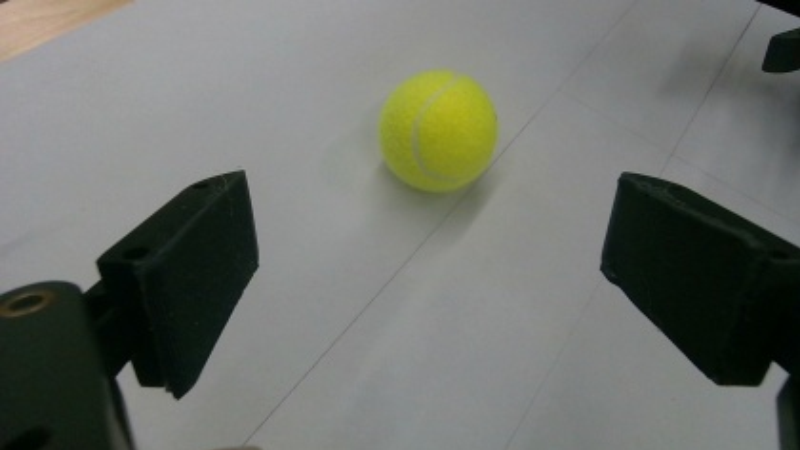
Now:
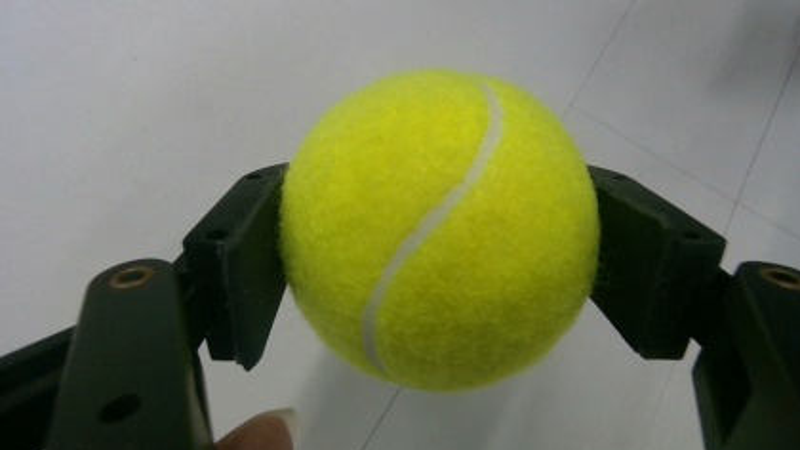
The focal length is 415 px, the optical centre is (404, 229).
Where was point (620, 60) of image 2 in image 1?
[593, 69]
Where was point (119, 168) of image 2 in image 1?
[264, 94]
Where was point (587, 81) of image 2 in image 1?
[570, 78]
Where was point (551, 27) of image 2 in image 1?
[547, 47]
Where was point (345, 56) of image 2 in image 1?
[409, 50]
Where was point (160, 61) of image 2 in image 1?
[293, 42]
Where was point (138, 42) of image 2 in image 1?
[280, 31]
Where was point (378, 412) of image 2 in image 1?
[421, 239]
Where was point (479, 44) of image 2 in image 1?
[497, 52]
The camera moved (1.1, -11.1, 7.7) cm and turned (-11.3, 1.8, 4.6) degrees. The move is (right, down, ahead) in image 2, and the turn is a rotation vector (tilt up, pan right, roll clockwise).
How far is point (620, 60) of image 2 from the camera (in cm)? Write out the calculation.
In image 1: (593, 69)
Lens distortion: small
With the camera's turn undone = (593, 69) rotated by (11.3, -1.8, -4.6) degrees = (579, -47)
Shift in y = -47 - 60 = -107 px
Pixels from centre = -47 - 229 = -276 px
Depth = (focal length × move down - pixels from centre × move ahead) / shift = (415 × (-11.1) - (-276) × 7.7) / (-107) = (-4606.5 - (-2125.2)) / (-107) = -2481.3 / (-107) = 23.2 cm
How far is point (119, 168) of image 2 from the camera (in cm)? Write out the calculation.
In image 1: (264, 94)
Lens distortion: small
With the camera's turn undone = (264, 94) rotated by (11.3, -1.8, -4.6) degrees = (221, 8)
Shift in y = 8 - 168 = -160 px
Pixels from centre = 8 - 229 = -221 px
Depth = (focal length × move down - pixels from centre × move ahead) / shift = (415 × (-11.1) - (-221) × 7.7) / (-160) = (-4606.5 - (-1701.7)) / (-160) = -2904.8 / (-160) = 18.2 cm
